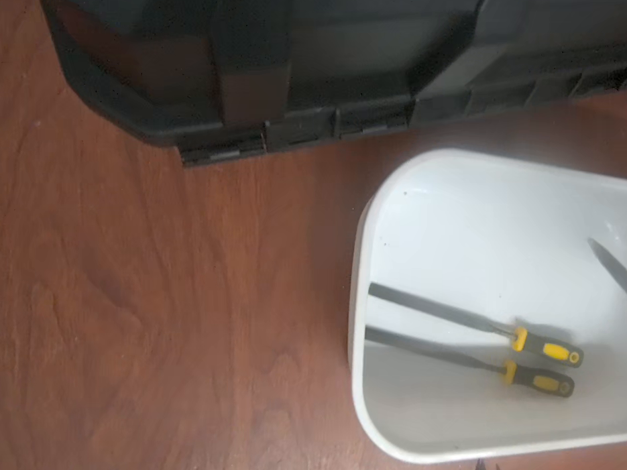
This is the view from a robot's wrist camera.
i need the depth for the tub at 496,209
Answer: About 30.3cm.
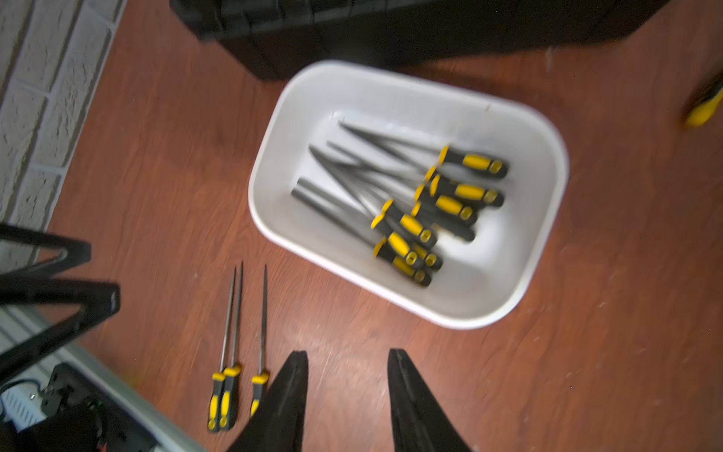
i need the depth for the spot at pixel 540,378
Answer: About 22.8cm.
